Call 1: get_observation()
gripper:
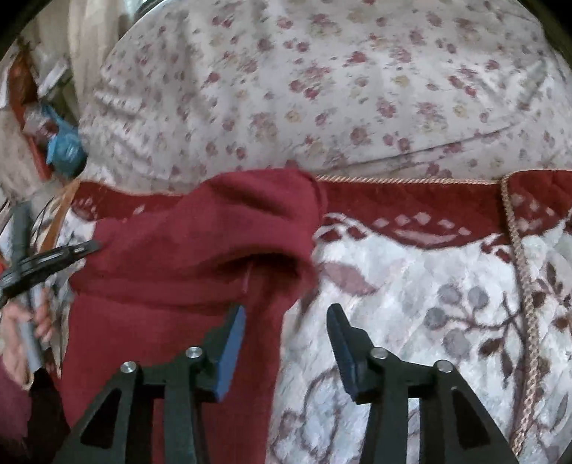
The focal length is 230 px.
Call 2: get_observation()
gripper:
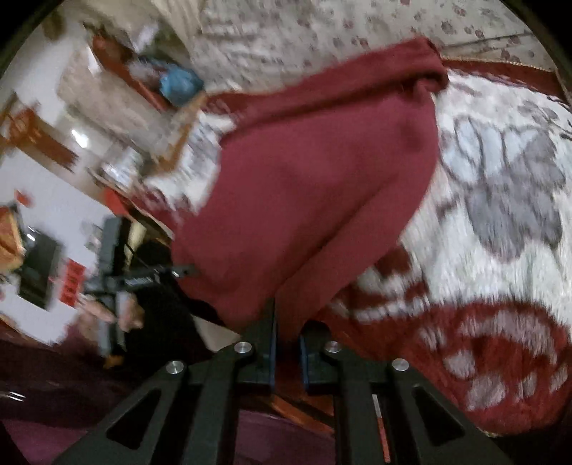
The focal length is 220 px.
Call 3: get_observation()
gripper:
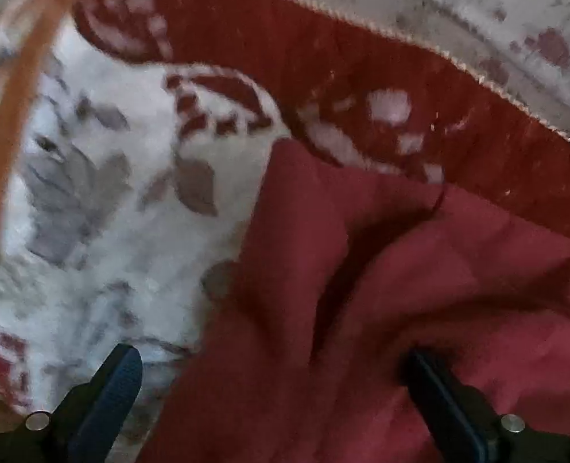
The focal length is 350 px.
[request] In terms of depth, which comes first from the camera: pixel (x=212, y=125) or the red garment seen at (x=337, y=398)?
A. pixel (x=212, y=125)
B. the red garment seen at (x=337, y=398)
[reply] B. the red garment seen at (x=337, y=398)
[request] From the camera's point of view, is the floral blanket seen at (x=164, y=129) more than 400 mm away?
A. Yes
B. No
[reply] B. No
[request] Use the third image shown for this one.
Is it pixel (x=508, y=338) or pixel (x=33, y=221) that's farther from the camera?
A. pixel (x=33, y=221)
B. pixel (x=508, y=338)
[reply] A. pixel (x=33, y=221)
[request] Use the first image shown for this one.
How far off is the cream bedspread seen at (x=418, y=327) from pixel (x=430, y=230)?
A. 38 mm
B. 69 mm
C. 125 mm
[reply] C. 125 mm
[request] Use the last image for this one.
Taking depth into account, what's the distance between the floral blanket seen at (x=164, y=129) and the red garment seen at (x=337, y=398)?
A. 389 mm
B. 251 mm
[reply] B. 251 mm
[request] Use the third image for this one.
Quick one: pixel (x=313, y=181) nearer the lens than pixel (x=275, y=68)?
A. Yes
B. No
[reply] A. Yes
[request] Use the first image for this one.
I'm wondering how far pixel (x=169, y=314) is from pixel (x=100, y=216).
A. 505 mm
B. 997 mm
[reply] A. 505 mm
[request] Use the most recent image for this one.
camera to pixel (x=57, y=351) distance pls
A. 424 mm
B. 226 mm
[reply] B. 226 mm
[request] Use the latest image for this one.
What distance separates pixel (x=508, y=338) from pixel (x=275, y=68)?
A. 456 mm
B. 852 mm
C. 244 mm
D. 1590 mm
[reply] C. 244 mm
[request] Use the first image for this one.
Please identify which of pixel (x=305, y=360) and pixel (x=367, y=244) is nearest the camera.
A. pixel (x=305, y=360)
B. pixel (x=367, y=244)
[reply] A. pixel (x=305, y=360)
